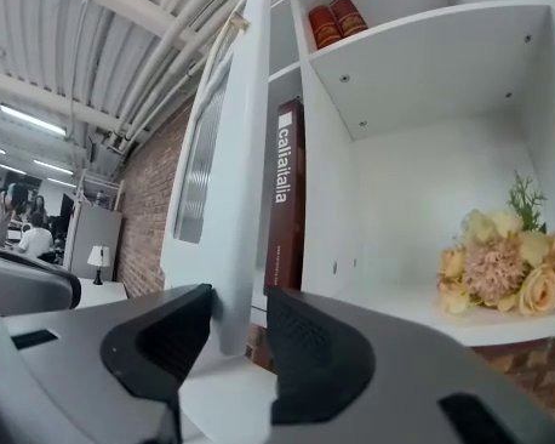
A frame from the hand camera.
The dark red book at pixel [287, 193] vs point [127, 194]: is the first one nearer the camera? -> yep
What distance separates point [320, 259] from the camera? Answer in a sentence. -> It's roughly 186 millimeters from the lens.
Hey, which is nearer the camera, point [258, 98] or point [336, 181]? Answer in a sentence. -> Point [258, 98] is in front.
Is point [148, 100] more in the foreground than point [131, 177]? -> yep
Point [156, 80] — depth? Answer in a sentence. -> It's about 1105 millimeters away.
How far is the dark red book at pixel [287, 193] located from point [320, 259]? Tell me briefly. -> 75 millimeters or so.
